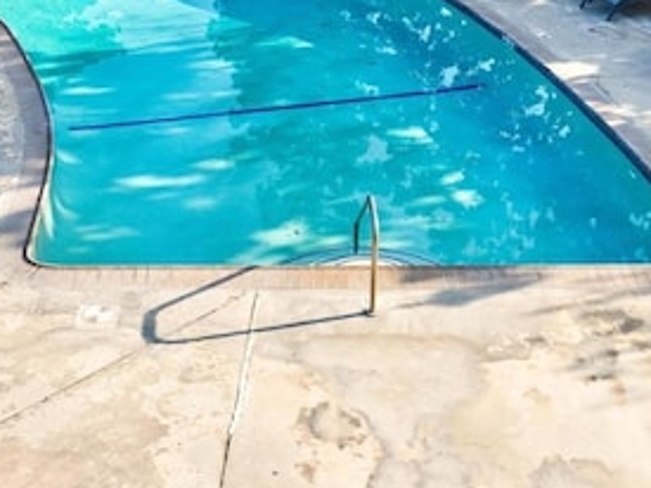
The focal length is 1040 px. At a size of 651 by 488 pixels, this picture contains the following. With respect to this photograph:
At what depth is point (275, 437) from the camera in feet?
22.8

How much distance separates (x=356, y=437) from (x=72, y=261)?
3.92m

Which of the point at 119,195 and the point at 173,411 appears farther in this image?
the point at 119,195

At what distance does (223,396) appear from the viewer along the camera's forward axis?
7.30 metres

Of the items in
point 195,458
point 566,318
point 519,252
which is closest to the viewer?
point 195,458

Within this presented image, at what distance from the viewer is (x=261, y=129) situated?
475 inches

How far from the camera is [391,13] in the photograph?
48.7 feet

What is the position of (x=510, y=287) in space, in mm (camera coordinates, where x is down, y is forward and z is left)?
(348, 8511, -1481)

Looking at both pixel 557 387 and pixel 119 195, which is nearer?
pixel 557 387

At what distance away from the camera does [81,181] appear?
11.0m

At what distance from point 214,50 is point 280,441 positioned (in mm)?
8123

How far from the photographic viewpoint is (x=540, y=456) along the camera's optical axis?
6.92 meters

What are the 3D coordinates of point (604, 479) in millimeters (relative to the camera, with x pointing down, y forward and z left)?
(1482, 6751, -1756)

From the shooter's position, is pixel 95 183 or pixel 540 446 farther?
pixel 95 183

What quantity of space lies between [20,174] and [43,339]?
8.72 feet

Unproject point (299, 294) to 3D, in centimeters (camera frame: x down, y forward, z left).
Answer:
(41, 839, 22)

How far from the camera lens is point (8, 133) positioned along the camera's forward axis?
10638 millimetres

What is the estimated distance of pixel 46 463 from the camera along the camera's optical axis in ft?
22.1

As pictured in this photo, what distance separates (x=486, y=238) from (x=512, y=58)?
136 inches

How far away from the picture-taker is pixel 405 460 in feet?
22.4

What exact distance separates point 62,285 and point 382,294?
2601 millimetres

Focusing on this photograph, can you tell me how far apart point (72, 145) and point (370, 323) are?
5099 millimetres

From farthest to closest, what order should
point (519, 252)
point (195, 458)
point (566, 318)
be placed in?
point (519, 252) > point (566, 318) > point (195, 458)
